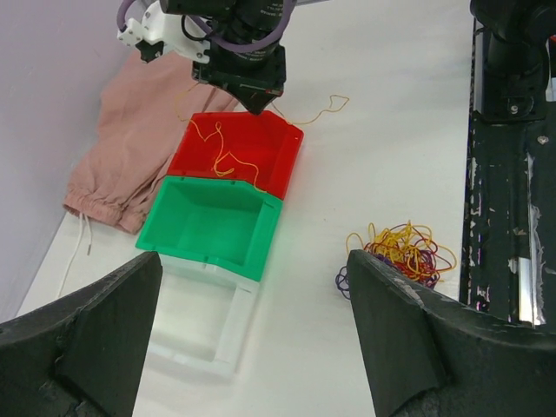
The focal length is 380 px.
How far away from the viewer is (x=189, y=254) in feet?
1.58

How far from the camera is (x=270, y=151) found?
0.61 meters

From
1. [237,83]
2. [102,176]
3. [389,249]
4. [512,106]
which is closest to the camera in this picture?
[237,83]

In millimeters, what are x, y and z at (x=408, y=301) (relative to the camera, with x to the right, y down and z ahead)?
(32, 23, 93)

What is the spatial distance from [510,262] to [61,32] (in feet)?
2.83

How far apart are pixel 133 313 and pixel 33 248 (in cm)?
72.0

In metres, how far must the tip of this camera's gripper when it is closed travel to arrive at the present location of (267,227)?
0.36

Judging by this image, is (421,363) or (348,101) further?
(348,101)

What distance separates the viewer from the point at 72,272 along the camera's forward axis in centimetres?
64.7

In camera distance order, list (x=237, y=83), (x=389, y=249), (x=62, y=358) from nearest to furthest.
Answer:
(x=62, y=358) < (x=237, y=83) < (x=389, y=249)

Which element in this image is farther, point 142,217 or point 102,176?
point 102,176

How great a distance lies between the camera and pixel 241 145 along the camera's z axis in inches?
24.94

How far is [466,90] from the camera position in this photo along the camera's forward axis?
1.804 ft

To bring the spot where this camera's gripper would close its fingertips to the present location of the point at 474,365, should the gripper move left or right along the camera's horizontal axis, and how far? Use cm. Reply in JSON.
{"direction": "right", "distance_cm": 4.3}

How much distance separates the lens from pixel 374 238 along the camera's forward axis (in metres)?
0.46

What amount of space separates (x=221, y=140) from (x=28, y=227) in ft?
1.34

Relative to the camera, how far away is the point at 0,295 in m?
0.64

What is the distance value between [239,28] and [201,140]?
29.8 centimetres

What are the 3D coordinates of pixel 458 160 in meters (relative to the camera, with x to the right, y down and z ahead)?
(0.237, -0.064, 0.507)

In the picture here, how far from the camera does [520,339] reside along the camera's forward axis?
0.07 m

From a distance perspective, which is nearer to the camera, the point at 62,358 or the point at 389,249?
the point at 62,358

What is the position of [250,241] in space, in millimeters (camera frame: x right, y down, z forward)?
(-41, 48, 551)

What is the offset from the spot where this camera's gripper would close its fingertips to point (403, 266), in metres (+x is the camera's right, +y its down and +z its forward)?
(0.154, 0.047, 0.290)

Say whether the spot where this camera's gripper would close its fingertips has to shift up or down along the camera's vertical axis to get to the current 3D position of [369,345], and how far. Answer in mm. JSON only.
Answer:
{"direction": "down", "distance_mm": 24}

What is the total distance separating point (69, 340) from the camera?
0.07 m

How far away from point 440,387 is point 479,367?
15 millimetres

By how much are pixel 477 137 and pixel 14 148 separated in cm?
75.8
